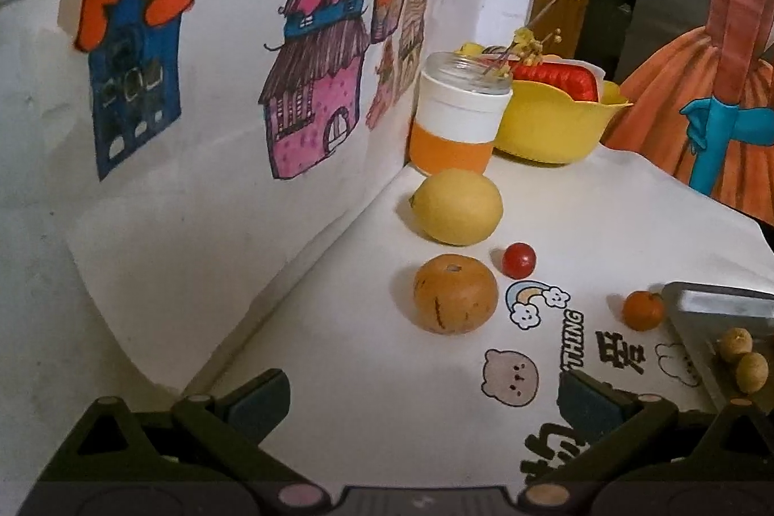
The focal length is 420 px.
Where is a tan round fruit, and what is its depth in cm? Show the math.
Position in the image: (456, 293)
Edge pixels: (413, 294), (498, 294)
Size in pixels = 498 - 413 = 85 px
True size ≈ 4.7 cm
Distance from the camera = focal length · true size / size in pixels = 420 · 4.7 / 85 = 23.2 cm
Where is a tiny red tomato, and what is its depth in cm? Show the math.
Position in the image: (518, 259)
Edge pixels: (518, 242), (518, 280)
Size in pixels = 280 - 242 = 38 px
True size ≈ 2.6 cm
Distance from the camera = focal length · true size / size in pixels = 420 · 2.6 / 38 = 28.7 cm
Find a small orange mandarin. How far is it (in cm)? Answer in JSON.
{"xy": [643, 310], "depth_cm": 26.2}
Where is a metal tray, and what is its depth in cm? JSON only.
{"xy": [761, 326], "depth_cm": 29.6}
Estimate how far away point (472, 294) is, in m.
0.219
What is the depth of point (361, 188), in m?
0.264
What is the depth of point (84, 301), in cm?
9.8
